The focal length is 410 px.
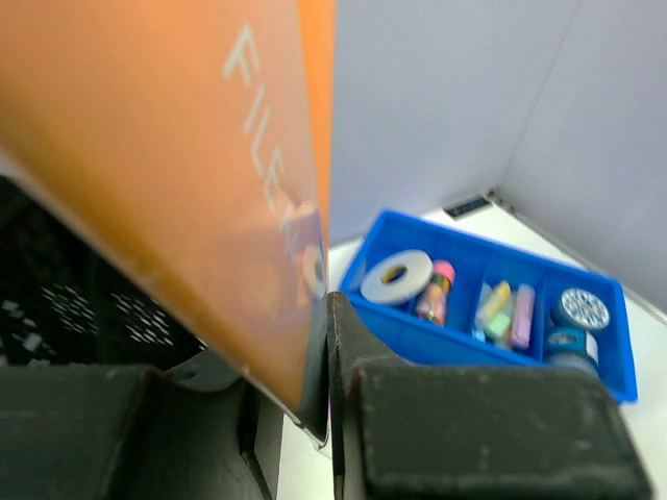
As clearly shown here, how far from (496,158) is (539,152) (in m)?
0.076

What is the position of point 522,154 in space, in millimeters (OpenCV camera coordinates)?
(388, -196, 801)

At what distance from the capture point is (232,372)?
2.94 inches

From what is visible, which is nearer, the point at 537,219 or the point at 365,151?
the point at 365,151

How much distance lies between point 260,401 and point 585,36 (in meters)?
0.800

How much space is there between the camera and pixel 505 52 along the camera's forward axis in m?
0.616

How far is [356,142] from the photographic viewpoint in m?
0.571

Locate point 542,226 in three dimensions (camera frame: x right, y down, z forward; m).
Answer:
(0.433, -0.055, 0.813)

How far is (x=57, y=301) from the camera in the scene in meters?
0.395

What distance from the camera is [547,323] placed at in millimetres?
544

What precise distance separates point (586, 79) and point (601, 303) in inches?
14.88

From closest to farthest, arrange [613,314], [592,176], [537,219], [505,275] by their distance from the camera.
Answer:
[613,314] < [505,275] < [592,176] < [537,219]

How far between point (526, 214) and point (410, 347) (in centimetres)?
48.4

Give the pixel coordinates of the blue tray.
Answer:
(459,324)

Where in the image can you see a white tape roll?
[396, 277]

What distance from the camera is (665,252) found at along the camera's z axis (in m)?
0.646

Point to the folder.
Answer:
[157,156]

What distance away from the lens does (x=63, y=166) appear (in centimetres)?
4.1

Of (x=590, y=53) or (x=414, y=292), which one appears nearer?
(x=414, y=292)

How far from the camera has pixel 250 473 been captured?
71 mm
